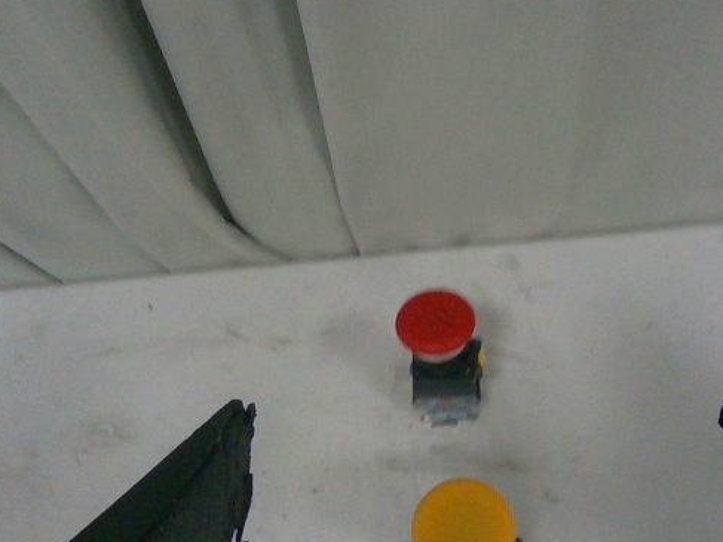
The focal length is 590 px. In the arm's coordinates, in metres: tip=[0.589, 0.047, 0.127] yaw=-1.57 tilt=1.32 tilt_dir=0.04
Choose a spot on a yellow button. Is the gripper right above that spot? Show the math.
Yellow button: pixel (465, 523)
Where the gripper would land: below the picture
Error right in the picture: about -0.010 m
Error up in the picture: about 0.032 m
Picture right, in the arm's axes = (cos(yaw), sin(yaw)) = (cos(-1.57), sin(-1.57)) = (0.001, -1.000)
Picture up, in the arm's axes = (-sin(yaw), cos(yaw)) = (1.000, 0.001)
Move = error right * picture right + error up * picture up = -0.010 * (0.001, -1.000) + 0.032 * (1.000, 0.001) = (0.032, 0.010) m
New position = tip + move = (0.589, 0.047) + (0.032, 0.010) = (0.621, 0.057) m
Length of the move = sqrt(0.032^2 + 0.010^2) = 0.034 m
Lined up (within 0.02 m)? 0.034 >= 0.02, so no
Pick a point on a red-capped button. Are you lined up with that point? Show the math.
Red-capped button: pixel (435, 321)
Where the gripper would land: below the picture
Error right in the picture: about -0.020 m
Error up in the picture: about 0.125 m
Picture right, in the arm's axes = (cos(yaw), sin(yaw)) = (cos(-1.57), sin(-1.57)) = (0.001, -1.000)
Picture up, in the arm's axes = (-sin(yaw), cos(yaw)) = (1.000, 0.001)
Move = error right * picture right + error up * picture up = -0.020 * (0.001, -1.000) + 0.125 * (1.000, 0.001) = (0.125, 0.020) m
New position = tip + move = (0.589, 0.047) + (0.125, 0.020) = (0.714, 0.067) m
Length of the move = sqrt(0.125^2 + 0.020^2) = 0.127 m
Lined up (within 0.02 m)? 0.127 >= 0.02, so no
